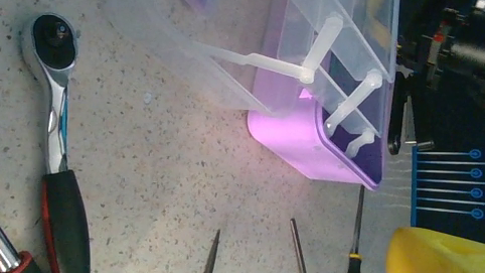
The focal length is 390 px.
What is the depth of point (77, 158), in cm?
22.4
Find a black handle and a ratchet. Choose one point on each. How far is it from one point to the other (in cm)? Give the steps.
Black handle: pixel (62, 207), depth: about 19.8 cm
Ratchet: pixel (49, 40), depth: about 19.9 cm
Gap in the image plane: about 8.5 cm
Depth gap = 19.9 - 19.8 = 0.1 cm
Straight-line distance = sqrt(gap in the image plane^2 + depth gap^2) = sqrt(8.5^2 + 0.1^2) = 8.5 cm
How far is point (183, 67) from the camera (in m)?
0.277
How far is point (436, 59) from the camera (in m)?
0.348
